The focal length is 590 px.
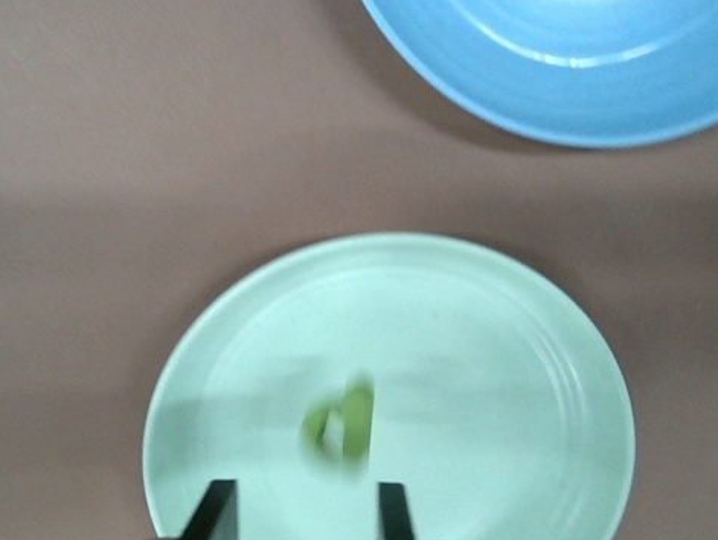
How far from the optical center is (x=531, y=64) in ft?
0.714

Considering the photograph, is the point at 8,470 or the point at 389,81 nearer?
the point at 389,81

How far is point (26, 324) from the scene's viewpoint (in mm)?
239

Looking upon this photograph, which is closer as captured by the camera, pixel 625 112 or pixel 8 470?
pixel 625 112

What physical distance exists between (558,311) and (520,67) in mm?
90

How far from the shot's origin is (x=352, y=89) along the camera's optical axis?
226 millimetres

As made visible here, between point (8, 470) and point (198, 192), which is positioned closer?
point (198, 192)

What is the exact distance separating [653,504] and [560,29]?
21.4cm

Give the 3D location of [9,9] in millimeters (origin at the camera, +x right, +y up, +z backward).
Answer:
(-125, 93, -213)

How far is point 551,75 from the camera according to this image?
0.715 ft

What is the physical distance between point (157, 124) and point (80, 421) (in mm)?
132

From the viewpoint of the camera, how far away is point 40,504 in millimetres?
258

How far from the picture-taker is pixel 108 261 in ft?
0.772

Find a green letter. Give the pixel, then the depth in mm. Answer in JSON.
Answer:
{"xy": [342, 424], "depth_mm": 249}

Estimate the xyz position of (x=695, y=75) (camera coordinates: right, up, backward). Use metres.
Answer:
(0.119, 0.068, -0.215)

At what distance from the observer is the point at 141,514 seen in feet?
0.858

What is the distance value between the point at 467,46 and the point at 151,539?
24.9cm

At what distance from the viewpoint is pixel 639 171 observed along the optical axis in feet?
0.781
